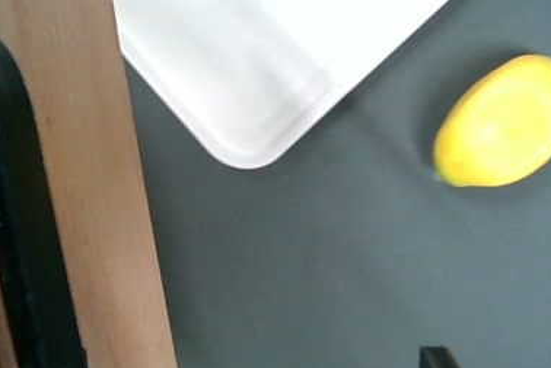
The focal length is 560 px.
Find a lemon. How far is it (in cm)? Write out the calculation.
Position in the image: (505, 127)
Edges: (473, 88), (541, 165)
Apparent size = √((541 - 473)² + (165 - 88)²) = 103 px
Physical size ≈ 5.4 cm
Distance from the camera = focal length · physical size / apparent size = 560 · 5.4 / 103 = 29.4 cm
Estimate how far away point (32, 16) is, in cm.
16.2
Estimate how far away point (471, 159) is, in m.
0.30
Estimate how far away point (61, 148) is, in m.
0.17
